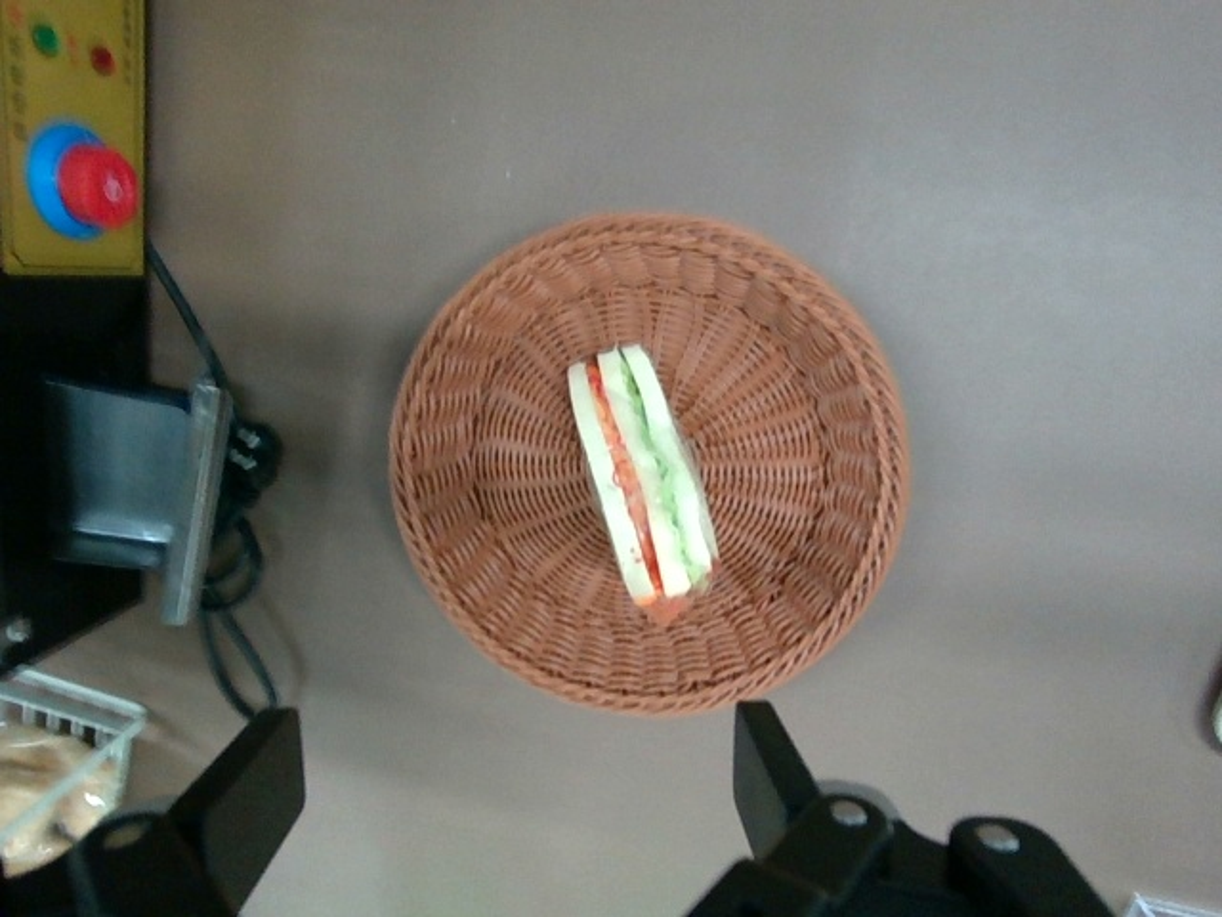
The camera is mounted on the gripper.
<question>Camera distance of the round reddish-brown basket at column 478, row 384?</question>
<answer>It's about 0.45 m away.</answer>
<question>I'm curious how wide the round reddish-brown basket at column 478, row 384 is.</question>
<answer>Something like 0.29 m.</answer>
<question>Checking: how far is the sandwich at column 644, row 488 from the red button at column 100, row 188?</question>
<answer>Roughly 0.33 m.</answer>
